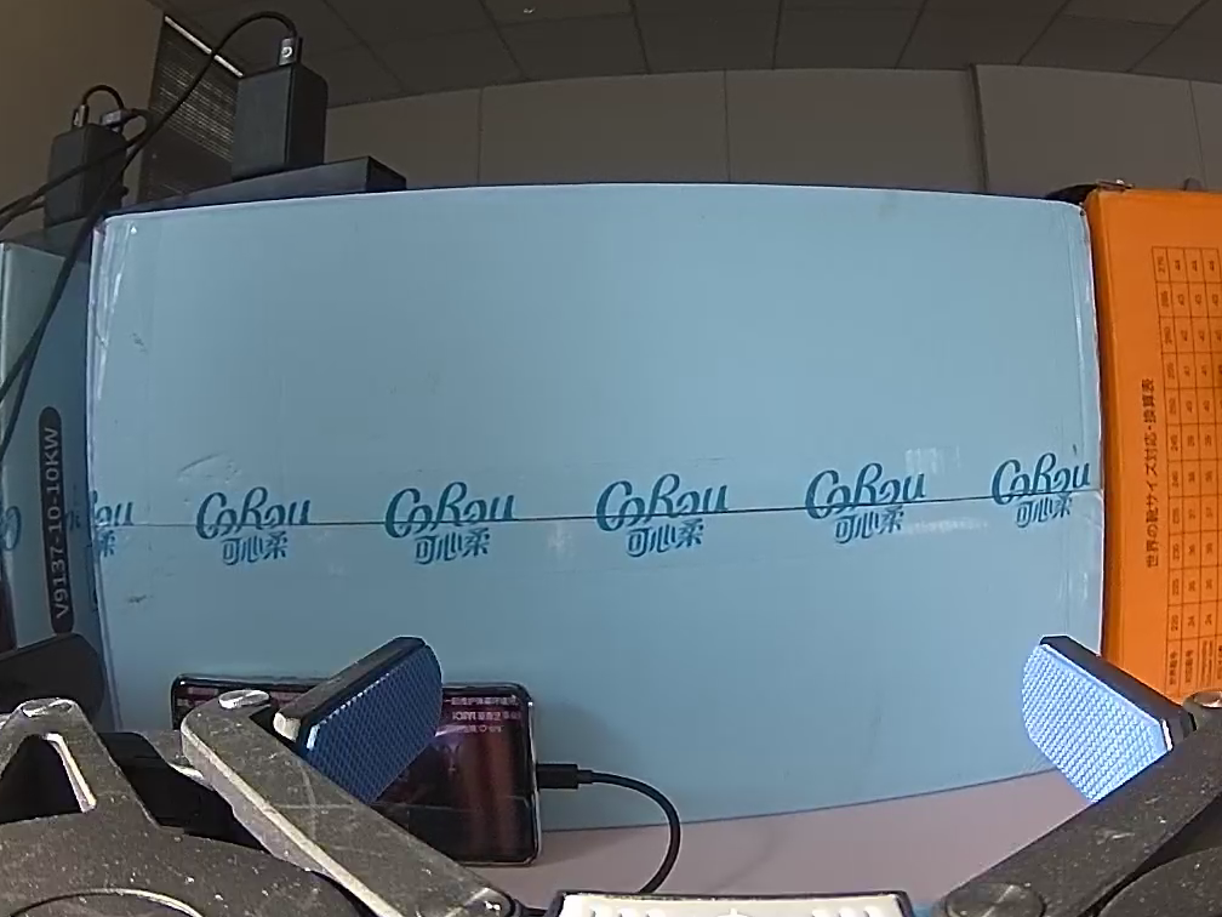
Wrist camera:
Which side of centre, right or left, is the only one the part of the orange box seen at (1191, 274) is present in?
Right
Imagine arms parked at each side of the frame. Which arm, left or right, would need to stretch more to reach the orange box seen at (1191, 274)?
Left
